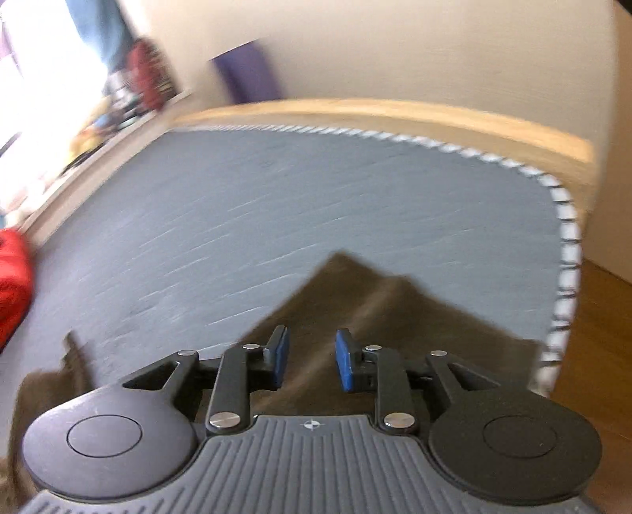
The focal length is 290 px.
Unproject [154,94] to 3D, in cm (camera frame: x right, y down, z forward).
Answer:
(-72.5, -77.3, 101.9)

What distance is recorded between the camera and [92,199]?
880mm

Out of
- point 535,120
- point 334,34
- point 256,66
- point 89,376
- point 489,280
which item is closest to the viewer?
point 489,280

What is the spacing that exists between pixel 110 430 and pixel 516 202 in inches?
14.66

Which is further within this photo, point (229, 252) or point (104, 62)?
point (104, 62)

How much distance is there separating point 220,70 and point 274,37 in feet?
0.808

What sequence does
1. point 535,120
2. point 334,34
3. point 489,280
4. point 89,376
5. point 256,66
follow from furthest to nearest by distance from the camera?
point 256,66 → point 334,34 → point 535,120 → point 89,376 → point 489,280

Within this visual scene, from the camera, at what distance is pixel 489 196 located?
0.962ft

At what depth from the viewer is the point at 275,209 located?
395 mm

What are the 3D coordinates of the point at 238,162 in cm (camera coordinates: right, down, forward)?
(-15.5, -21.1, 55.7)

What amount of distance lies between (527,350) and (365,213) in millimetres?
227

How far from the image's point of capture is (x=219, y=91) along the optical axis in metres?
1.219

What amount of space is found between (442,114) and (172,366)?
450 millimetres

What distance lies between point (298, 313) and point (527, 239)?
238 millimetres

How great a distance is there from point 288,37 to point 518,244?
1.040 m

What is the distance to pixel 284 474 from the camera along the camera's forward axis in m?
0.042

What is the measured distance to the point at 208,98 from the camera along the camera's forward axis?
3.972 ft

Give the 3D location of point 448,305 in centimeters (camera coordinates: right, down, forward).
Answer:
(10.8, 3.1, 22.2)

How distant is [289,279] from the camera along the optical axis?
300mm

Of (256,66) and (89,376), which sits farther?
(256,66)

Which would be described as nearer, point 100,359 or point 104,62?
point 100,359

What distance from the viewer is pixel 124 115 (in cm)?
109.5

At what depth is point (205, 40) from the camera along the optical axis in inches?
41.45
